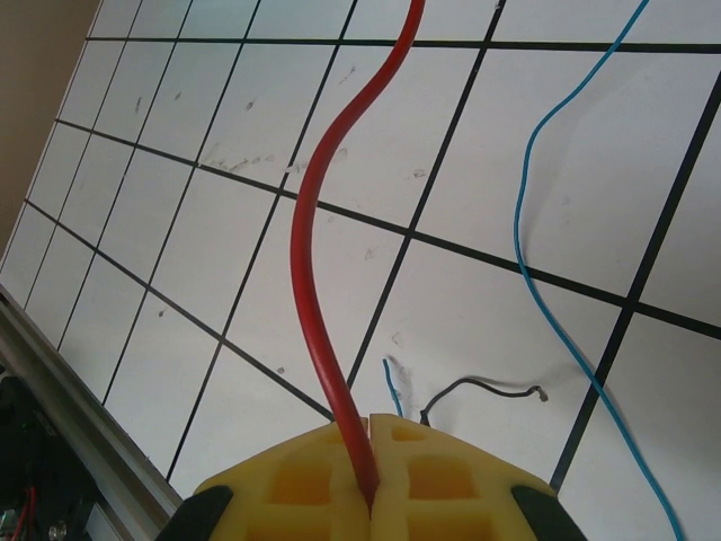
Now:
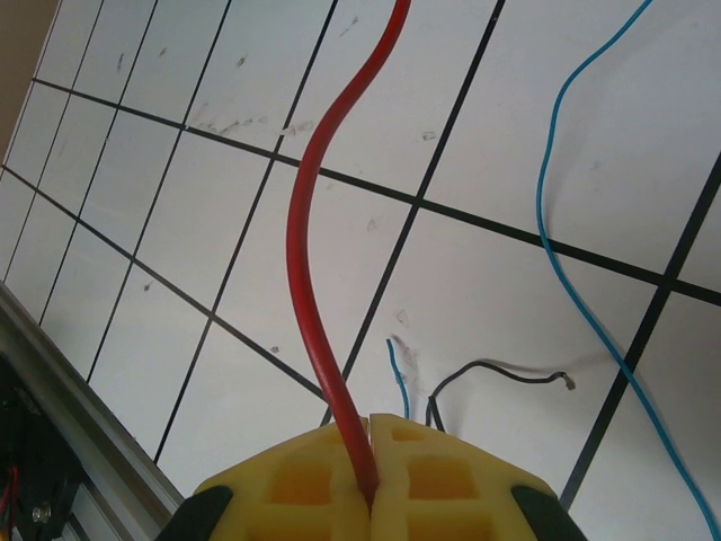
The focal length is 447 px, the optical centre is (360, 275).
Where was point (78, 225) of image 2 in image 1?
[96, 256]
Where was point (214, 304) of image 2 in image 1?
[224, 329]
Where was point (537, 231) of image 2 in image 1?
[516, 259]
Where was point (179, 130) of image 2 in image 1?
[192, 167]
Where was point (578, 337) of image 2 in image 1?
[554, 355]
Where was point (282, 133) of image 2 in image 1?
[287, 170]
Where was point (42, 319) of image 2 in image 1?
[60, 345]
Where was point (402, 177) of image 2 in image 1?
[396, 211]
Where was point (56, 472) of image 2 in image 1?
[72, 492]
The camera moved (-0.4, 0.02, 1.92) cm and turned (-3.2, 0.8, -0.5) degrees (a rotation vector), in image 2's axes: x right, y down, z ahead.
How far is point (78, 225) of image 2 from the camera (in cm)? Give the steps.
Match in image 1: (96, 256)
Lens distortion: small
Corrected for the turn = (96, 256) rotated by (3.2, -0.8, 0.5) degrees = (87, 228)
Disparity in x = 87 − 78 = 9 px, too small to triangulate
Depth by eye ≈ 37.0 cm
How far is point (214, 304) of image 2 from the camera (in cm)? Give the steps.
Match in image 1: (224, 329)
Lens distortion: small
Corrected for the turn = (224, 329) rotated by (3.2, -0.8, 0.5) degrees = (218, 303)
Disparity in x = 218 − 214 = 4 px, too small to triangulate
Depth by eye ≈ 26.3 cm
